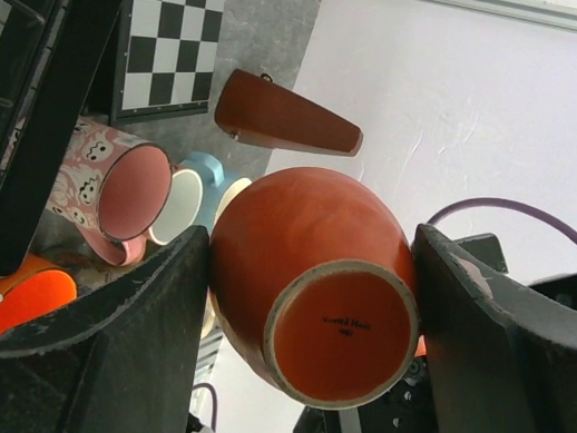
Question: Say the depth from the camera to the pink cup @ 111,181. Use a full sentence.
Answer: The range from the camera to the pink cup @ 111,181 is 37.0 cm.

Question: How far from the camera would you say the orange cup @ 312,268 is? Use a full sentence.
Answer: Relative to the camera, the orange cup @ 312,268 sits at a depth of 10.6 cm.

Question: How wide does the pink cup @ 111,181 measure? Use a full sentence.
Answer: The real-world width of the pink cup @ 111,181 is close to 8.9 cm.

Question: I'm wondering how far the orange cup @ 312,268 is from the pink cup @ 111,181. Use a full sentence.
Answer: The pink cup @ 111,181 and the orange cup @ 312,268 are 30.7 cm apart.

